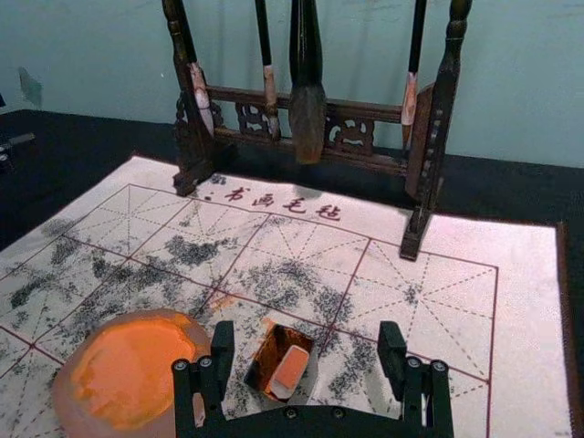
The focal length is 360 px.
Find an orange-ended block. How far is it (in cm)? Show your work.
Pixel: (289, 368)
Opposite edges: (276, 398), (301, 347)
Size in pixels = sqrt((301 - 276)**2 + (398 - 347)**2) = 57 px
True size ~ 2.5 cm
Distance from the camera = focal length * true size / size in pixels = 360 * 2.5 / 57 = 15.8 cm
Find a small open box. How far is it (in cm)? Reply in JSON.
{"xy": [265, 360], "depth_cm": 20.0}
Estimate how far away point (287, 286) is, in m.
0.286
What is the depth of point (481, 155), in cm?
39.6
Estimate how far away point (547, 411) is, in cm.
19.8
